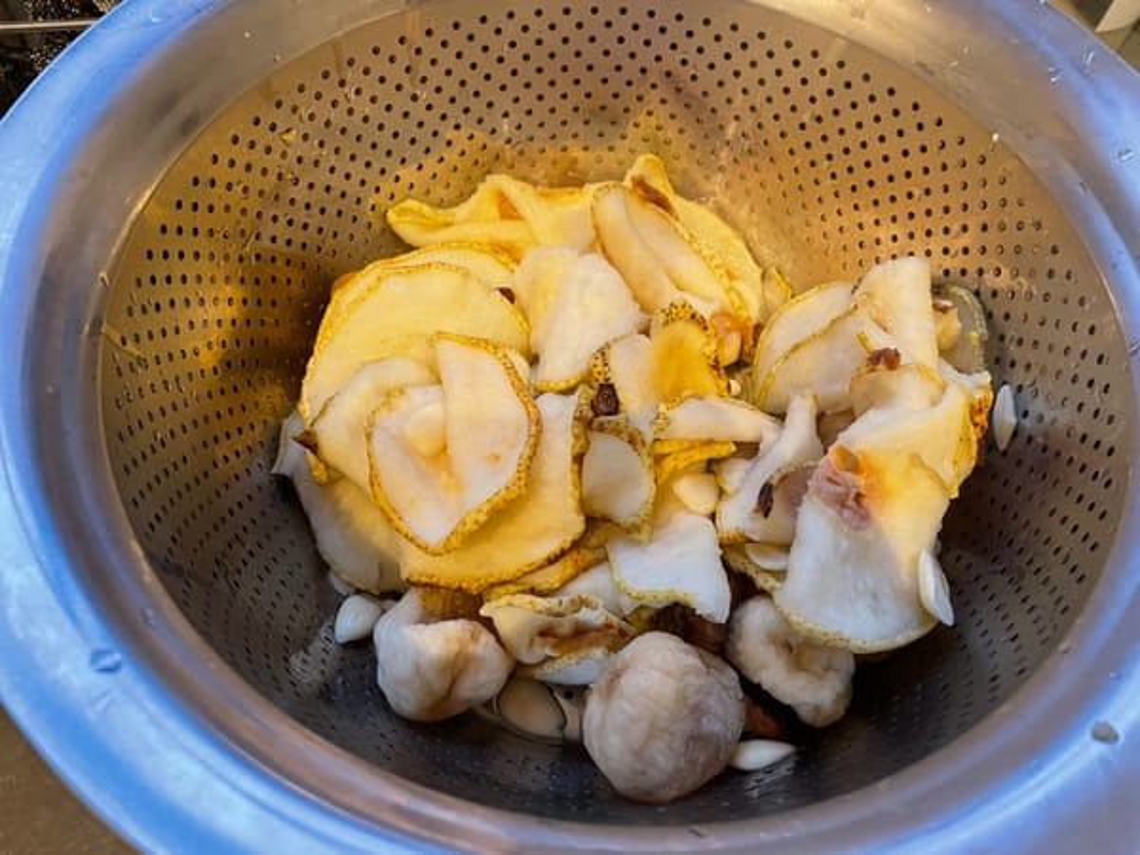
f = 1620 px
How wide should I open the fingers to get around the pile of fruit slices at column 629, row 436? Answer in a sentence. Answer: The estimated width of the pile of fruit slices at column 629, row 436 is 16.2 centimetres.
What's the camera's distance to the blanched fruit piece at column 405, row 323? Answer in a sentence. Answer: Along the camera's viewing axis, the blanched fruit piece at column 405, row 323 is 39.2 centimetres out.
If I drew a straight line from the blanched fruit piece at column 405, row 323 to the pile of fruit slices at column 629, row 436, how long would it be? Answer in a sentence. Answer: The actual distance between the blanched fruit piece at column 405, row 323 and the pile of fruit slices at column 629, row 436 is close to 6.7 centimetres.
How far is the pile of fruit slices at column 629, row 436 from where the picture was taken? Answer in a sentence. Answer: The pile of fruit slices at column 629, row 436 sits 36.1 centimetres from the camera.
